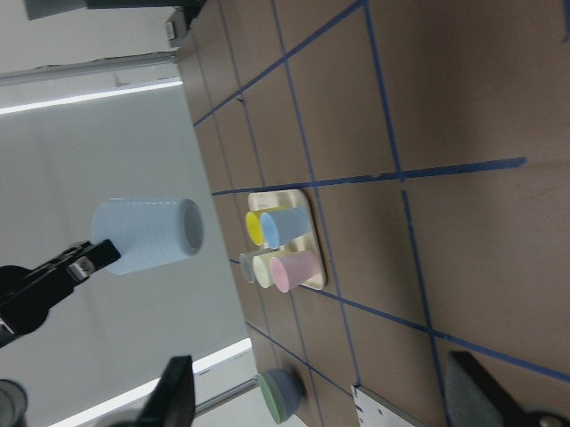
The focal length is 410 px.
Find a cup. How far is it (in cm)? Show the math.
Pixel: (291, 270)
Opposite edges: (273, 277), (318, 262)
Apparent size = √((318 - 273)² + (277 - 262)²) = 47 px
True size ≈ 8.7 cm
Distance from the camera = focal length · true size / apparent size = 410 · 8.7 / 47 = 75.9 cm
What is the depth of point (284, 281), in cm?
75.0
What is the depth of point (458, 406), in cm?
13.6
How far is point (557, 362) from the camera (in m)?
0.43
